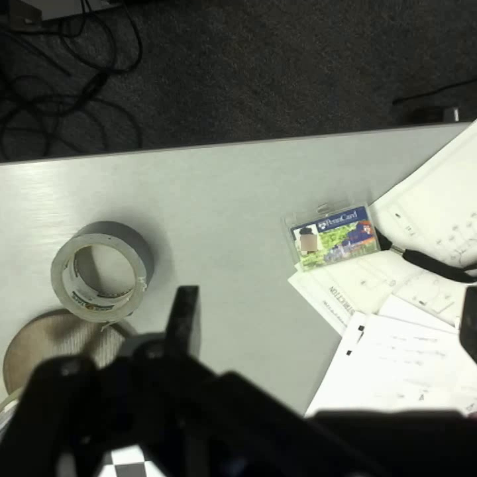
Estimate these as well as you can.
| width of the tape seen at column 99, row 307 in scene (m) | 0.10 |
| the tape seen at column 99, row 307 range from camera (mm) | 538 |
